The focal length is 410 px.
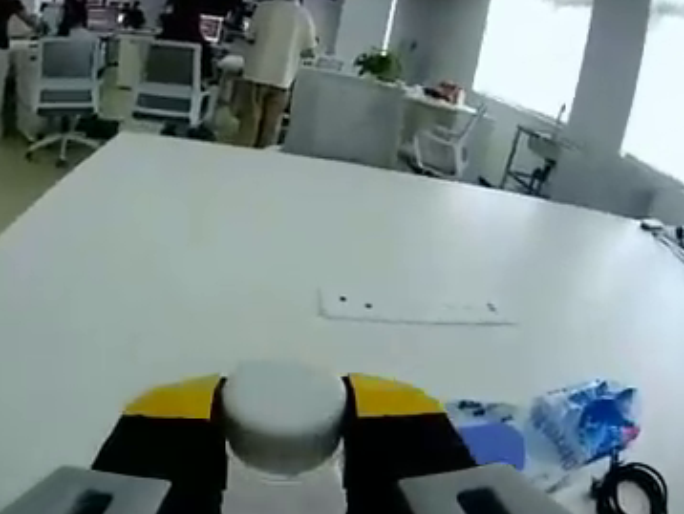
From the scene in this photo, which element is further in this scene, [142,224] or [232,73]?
[232,73]

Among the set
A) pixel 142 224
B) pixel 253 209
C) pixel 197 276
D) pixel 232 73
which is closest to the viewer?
pixel 197 276

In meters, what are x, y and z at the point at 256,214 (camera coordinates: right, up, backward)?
(-0.141, 0.069, -0.656)

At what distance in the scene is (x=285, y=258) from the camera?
0.56 meters

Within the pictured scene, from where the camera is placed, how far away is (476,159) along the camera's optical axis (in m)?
3.31

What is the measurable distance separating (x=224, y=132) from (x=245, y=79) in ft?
1.86

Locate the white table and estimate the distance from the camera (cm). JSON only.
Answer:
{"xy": [235, 243], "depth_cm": 56.2}

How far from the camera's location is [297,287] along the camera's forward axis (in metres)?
0.51

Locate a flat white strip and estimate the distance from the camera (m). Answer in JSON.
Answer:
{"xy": [415, 308], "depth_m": 0.527}

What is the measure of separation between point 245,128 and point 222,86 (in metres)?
0.44

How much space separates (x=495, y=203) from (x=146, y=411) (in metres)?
1.05

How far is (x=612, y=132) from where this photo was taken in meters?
2.35

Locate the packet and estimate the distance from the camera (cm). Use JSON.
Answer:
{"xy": [583, 417], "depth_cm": 36.4}

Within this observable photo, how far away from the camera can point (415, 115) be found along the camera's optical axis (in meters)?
3.33

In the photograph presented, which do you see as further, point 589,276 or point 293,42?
point 293,42

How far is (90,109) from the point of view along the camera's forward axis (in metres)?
2.27

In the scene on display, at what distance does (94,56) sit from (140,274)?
2567 millimetres

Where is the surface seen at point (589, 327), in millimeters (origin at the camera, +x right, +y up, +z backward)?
(411, -129, -570)

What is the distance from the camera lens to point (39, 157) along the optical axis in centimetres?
233.6

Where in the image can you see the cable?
(631, 499)

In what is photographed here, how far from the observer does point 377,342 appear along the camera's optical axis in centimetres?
45.3
